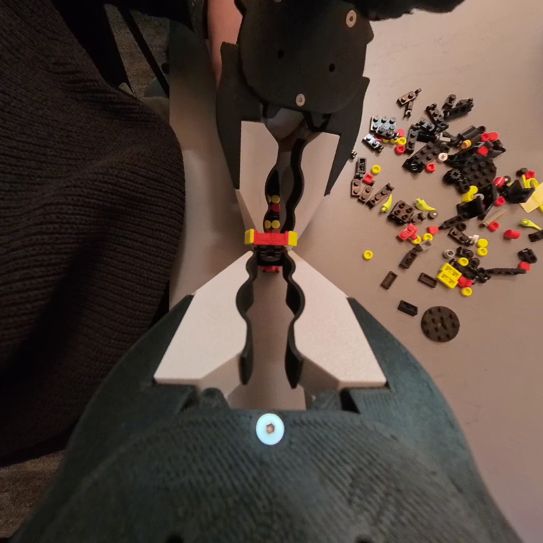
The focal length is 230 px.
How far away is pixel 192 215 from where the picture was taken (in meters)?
0.22

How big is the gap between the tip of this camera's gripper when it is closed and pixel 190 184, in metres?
0.13

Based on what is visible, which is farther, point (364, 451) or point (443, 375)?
point (443, 375)

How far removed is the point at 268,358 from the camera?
0.685ft

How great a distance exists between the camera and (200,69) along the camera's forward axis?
0.783 ft

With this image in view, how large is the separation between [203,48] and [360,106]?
0.21 meters

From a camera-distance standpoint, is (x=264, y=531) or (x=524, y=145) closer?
(x=264, y=531)

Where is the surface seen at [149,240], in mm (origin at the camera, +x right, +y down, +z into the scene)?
(-96, -24, 178)

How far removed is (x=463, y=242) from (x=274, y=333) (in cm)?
19.5

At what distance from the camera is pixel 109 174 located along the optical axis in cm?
15.8

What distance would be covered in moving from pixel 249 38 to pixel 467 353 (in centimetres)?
28.2

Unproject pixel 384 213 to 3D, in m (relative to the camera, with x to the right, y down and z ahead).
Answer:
(0.110, -0.056, 0.220)

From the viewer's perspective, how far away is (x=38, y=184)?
0.457 feet

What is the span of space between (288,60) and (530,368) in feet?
1.01

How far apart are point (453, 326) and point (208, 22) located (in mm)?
306

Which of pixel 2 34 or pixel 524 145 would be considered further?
pixel 524 145

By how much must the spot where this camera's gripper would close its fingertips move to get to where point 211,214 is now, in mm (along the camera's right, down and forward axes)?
(-59, -41, 71)

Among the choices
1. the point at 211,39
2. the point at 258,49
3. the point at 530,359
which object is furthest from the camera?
the point at 530,359

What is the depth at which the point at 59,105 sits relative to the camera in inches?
6.02

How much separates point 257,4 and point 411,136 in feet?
0.61

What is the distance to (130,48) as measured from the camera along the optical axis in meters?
1.01

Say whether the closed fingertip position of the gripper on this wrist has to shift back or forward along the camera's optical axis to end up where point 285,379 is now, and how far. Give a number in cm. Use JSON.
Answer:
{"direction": "forward", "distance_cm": 5.4}

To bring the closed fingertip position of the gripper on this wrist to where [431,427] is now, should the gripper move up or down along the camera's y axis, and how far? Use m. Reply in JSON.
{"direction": "down", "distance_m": 0.051}

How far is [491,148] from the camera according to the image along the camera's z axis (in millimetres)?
219

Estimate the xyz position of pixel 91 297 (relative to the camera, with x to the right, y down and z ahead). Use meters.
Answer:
(-0.130, 0.019, 0.164)

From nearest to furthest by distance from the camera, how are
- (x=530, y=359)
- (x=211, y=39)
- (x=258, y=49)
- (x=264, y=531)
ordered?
(x=264, y=531) < (x=258, y=49) < (x=211, y=39) < (x=530, y=359)

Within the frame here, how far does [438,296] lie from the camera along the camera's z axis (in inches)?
8.31
